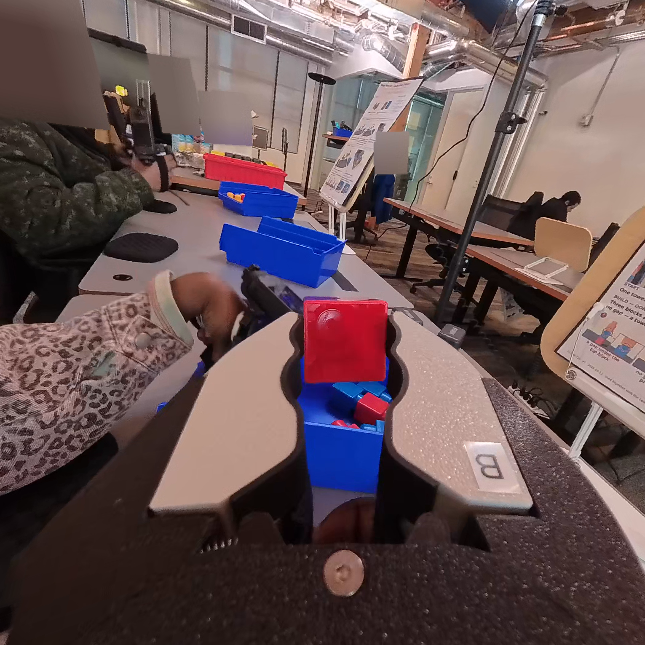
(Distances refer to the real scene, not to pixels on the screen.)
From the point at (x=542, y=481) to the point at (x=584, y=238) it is two hundred one centimetres.
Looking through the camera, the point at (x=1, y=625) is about twenty-four centimetres away.
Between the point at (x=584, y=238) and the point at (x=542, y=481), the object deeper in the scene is the point at (x=584, y=238).
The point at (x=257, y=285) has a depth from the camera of thirty-seven centimetres.
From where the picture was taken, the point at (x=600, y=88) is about four hundred eighteen centimetres away.
